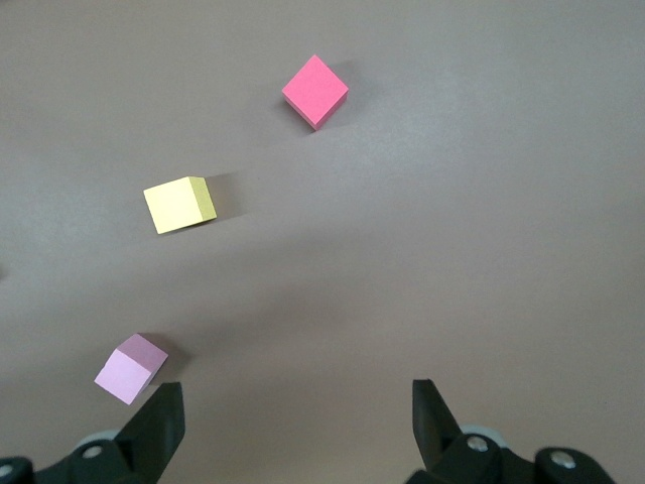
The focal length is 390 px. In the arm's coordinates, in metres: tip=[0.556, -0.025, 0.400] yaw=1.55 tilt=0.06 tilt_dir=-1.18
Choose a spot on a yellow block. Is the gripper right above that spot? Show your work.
Yellow block: pixel (181, 205)
Spot straight below the gripper: (329, 246)
Offset right in the picture ≈ -0.187 m
Offset up in the picture ≈ 0.063 m
Picture right, in the arm's axes = (cos(yaw), sin(yaw)) = (cos(1.55), sin(1.55)) = (0.021, 1.000)
Picture up, in the arm's axes = (-sin(yaw), cos(yaw)) = (-1.000, 0.021)
Move = offset right × picture right + offset up × picture up = -0.187 × (0.021, 1.000) + 0.063 × (-1.000, 0.021) = (-0.067, -0.186) m
Goal = tip + move = (0.556, -0.025) + (-0.067, -0.186) = (0.489, -0.211) m
Distance to move = √((-0.067)² + (-0.186)²) = 0.198 m
Lined up (within 0.02 m)? 0.198 ≥ 0.02, so no
